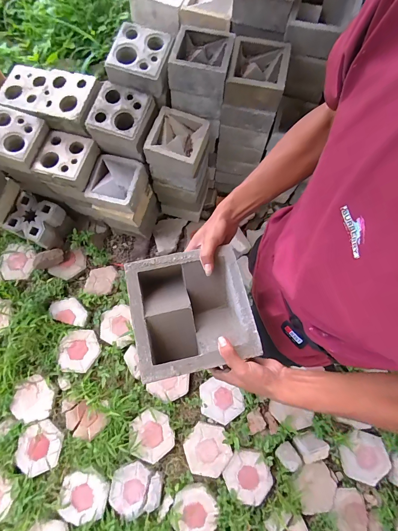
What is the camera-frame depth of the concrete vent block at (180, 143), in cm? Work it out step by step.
Edge pixels: (167, 107), (167, 179)
True span parallel to the image plane ≈ 29.0 cm
Apparent span = 179 − 107 = 72 px
Focal length ≈ 290 px
Depth = focal length × true span ÷ apparent span = 290 × 29.0 ÷ 72 = 116.8 cm
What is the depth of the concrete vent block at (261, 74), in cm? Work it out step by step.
Edge pixels: (263, 39), (252, 109)
True span parallel to the image plane ≈ 26.4 cm
Apparent span = √((263 − 252)² + (109 − 39)²) = 71 px
Depth = focal length × true span ÷ apparent span = 290 × 26.4 ÷ 71 = 107.8 cm
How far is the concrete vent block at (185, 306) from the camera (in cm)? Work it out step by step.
Edge pixels: (132, 326), (248, 299)
True span parallel to the image plane ≈ 21.1 cm
Apparent span = √((248 − 132)² + (326 − 299)²) = 119 px
Depth = focal length × true span ÷ apparent span = 290 × 21.1 ÷ 119 = 51.4 cm
